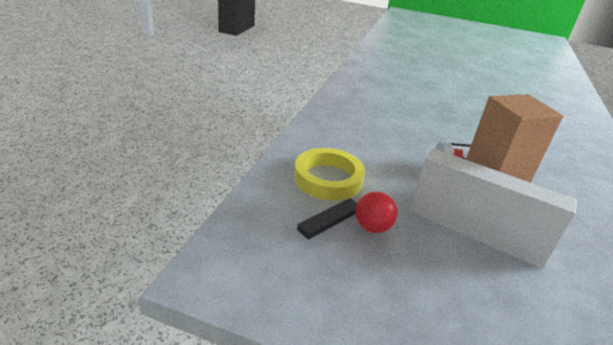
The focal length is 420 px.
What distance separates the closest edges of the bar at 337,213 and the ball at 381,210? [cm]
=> 1.0 cm
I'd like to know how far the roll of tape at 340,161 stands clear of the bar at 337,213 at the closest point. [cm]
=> 0.9 cm
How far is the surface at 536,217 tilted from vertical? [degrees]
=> 0 deg
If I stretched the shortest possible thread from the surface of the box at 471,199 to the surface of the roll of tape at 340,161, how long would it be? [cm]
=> 7.9 cm
